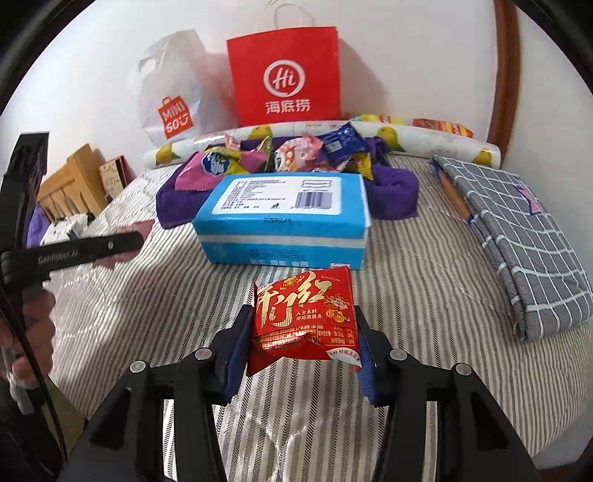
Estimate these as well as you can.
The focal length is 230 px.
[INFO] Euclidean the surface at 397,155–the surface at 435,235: 254 mm.
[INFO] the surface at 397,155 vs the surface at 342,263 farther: The surface at 397,155.
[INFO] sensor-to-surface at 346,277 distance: 114 mm.
